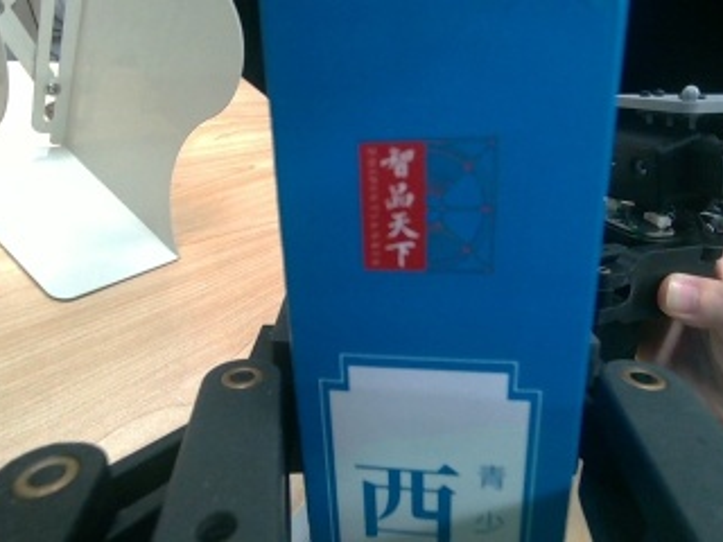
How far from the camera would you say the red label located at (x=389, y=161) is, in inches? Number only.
2.2

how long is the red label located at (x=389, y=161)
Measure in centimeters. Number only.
1.5

